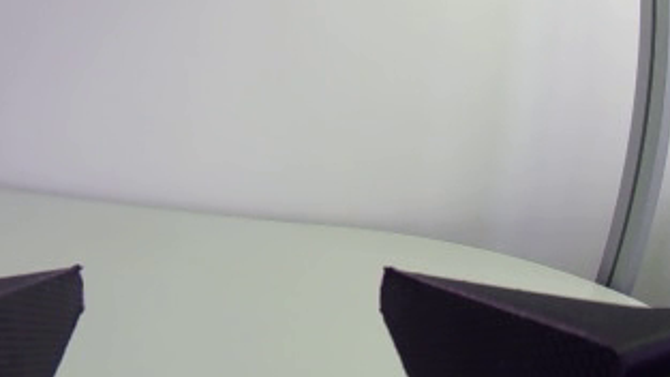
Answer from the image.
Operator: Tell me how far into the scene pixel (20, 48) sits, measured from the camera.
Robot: ~68.5 centimeters
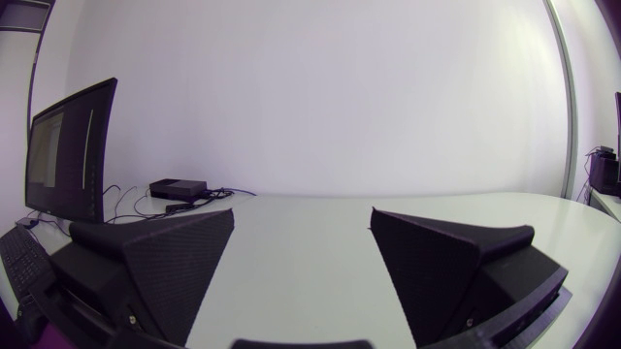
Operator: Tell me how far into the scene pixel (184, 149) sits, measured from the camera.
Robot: ~87.4 centimeters
